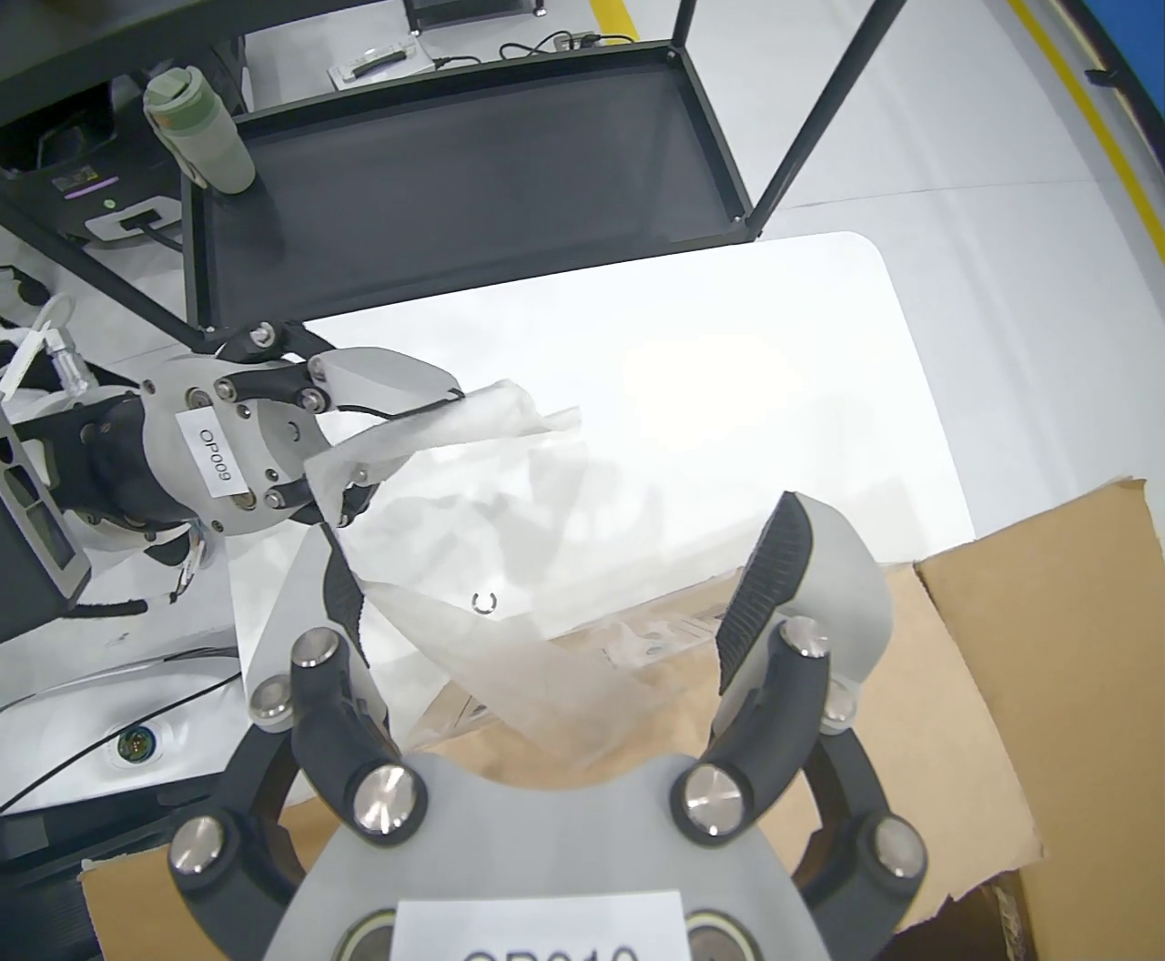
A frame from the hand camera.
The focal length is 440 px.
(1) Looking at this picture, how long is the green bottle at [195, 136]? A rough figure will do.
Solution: 15 cm
